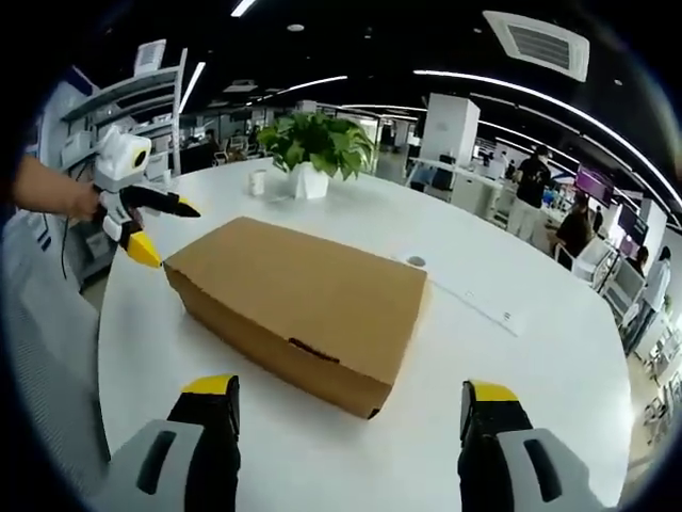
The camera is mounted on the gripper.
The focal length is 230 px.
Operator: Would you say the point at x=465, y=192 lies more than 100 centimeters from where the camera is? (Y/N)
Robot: Y
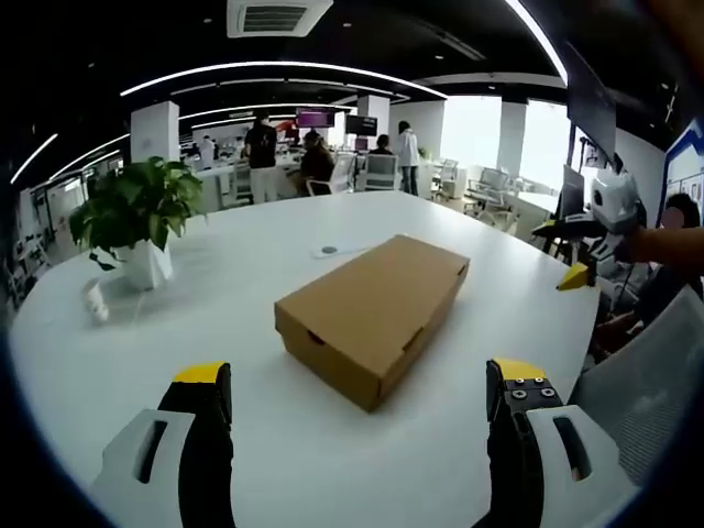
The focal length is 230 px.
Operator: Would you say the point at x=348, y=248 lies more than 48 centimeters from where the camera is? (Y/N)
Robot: Y
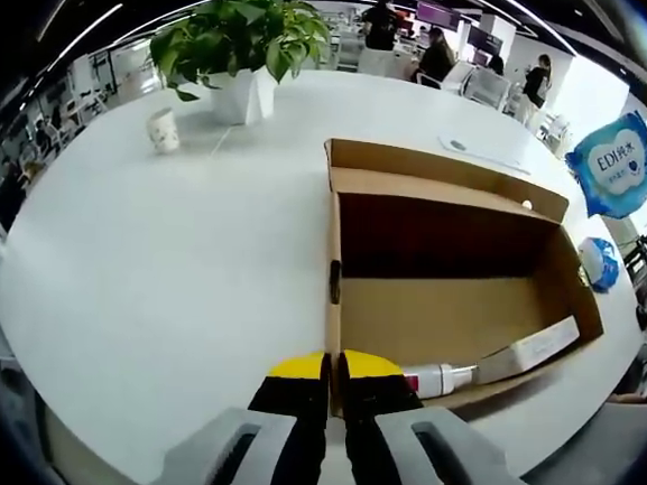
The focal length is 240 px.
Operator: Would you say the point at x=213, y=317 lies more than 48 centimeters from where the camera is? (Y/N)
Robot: N
